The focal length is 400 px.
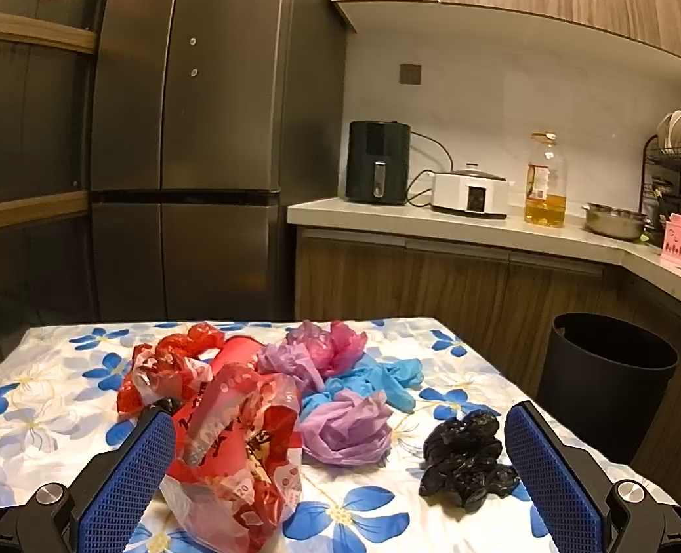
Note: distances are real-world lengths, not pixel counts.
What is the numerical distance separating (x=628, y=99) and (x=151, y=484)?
6.269ft

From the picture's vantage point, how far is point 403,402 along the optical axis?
426mm

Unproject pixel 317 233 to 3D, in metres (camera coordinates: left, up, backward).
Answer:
(0.065, 0.124, -1.145)

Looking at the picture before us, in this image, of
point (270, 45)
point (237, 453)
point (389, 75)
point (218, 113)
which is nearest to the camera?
point (237, 453)

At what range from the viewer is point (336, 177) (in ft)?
5.22

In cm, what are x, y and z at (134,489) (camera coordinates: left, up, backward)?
(5.1, -5.2, -7.8)

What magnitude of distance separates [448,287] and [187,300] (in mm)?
765

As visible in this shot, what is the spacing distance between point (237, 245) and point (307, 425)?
2.633 ft

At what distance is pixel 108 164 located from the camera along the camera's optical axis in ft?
3.67

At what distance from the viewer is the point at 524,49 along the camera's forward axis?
1329mm

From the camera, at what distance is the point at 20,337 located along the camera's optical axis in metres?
0.99

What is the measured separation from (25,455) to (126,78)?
3.839 feet

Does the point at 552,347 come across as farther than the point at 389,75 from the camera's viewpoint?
No

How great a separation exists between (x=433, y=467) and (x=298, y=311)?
0.94m

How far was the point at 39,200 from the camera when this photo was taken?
1.01 meters

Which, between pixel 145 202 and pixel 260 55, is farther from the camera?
pixel 145 202

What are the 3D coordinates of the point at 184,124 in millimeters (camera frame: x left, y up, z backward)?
(437, 436, -1014)

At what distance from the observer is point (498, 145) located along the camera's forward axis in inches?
57.31

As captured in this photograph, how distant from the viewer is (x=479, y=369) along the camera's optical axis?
57.3 cm

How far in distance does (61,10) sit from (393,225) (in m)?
1.39

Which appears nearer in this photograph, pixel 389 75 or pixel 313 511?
pixel 313 511

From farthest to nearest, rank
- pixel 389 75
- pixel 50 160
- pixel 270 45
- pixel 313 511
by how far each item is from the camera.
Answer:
1. pixel 389 75
2. pixel 50 160
3. pixel 270 45
4. pixel 313 511

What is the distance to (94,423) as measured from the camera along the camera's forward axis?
33.9 centimetres
